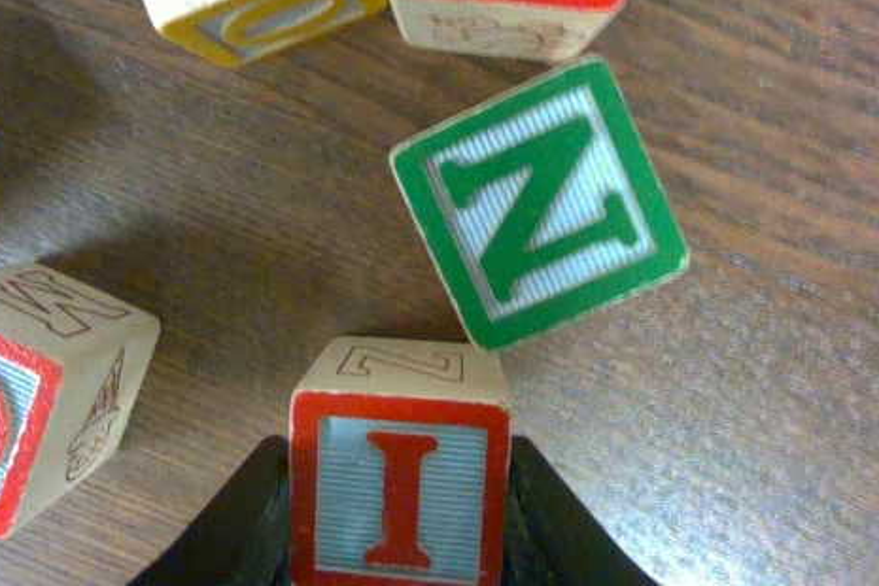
For pointing at the butterfly block near (8,356), the required shift in the wrist image is up.
The side of the gripper that the butterfly block near (8,356) is on is the left.
The butterfly block near (8,356) lies at roughly 0.088 meters from the camera.
